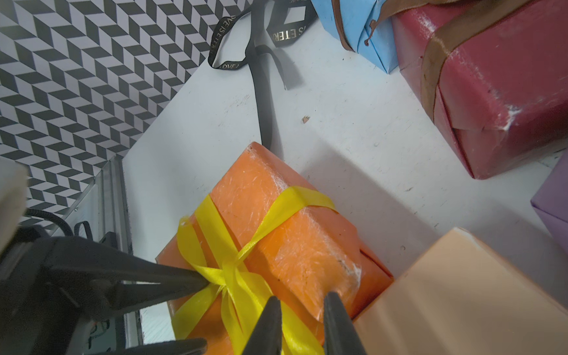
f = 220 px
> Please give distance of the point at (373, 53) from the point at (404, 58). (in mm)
37 millimeters
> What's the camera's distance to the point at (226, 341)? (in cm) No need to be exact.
13 centimeters
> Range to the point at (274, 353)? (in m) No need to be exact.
0.06 meters
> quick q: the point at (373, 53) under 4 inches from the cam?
No
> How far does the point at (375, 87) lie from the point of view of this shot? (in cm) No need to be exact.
23 centimeters
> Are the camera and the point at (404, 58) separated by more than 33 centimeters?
No
